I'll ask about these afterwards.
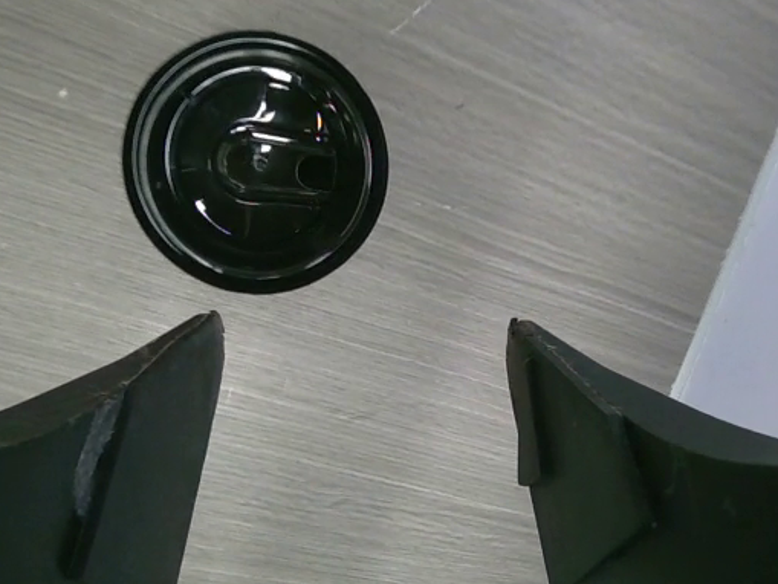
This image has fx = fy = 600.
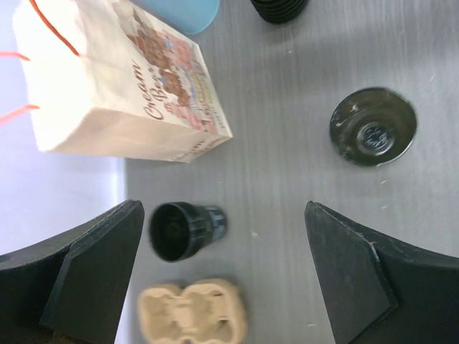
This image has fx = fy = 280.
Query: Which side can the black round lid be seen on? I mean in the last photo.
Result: right
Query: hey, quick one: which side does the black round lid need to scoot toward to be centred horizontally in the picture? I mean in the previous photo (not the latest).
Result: right
